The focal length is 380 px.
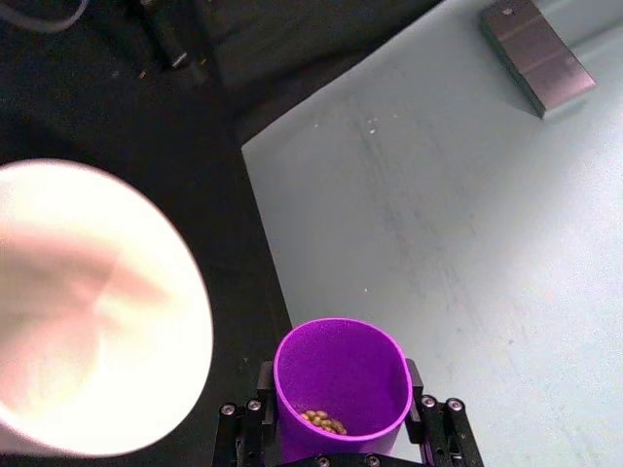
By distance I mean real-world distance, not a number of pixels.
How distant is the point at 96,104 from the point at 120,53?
0.331 feet

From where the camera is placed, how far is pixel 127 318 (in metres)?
0.232

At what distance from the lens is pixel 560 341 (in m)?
0.621

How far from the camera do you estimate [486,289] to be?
0.683 m

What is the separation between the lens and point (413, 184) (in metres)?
0.783

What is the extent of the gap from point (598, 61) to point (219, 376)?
83.1 cm

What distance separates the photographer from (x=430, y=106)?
0.806 m

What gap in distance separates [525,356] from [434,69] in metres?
0.597

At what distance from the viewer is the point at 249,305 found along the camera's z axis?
0.428 meters

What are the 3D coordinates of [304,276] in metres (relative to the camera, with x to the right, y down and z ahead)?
(-0.014, 0.093, 0.835)

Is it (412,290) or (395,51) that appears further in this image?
(395,51)

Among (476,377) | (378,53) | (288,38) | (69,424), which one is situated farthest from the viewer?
(378,53)

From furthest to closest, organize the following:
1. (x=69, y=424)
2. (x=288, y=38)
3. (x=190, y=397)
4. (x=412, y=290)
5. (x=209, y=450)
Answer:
(x=288, y=38) → (x=412, y=290) → (x=209, y=450) → (x=190, y=397) → (x=69, y=424)

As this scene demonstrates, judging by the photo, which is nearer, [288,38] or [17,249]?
[17,249]

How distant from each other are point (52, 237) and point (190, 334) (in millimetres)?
91

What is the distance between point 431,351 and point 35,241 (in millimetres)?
651

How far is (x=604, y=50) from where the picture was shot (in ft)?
2.284

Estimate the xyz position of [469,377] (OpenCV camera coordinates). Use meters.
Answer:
(0.276, 0.249, 0.662)

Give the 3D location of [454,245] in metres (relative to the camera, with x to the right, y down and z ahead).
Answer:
(0.270, 0.022, 0.722)

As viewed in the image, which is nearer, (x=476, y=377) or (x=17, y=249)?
(x=17, y=249)

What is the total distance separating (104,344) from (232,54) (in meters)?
0.761

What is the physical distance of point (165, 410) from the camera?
17.7 centimetres

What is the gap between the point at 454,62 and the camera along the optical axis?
80.8 centimetres
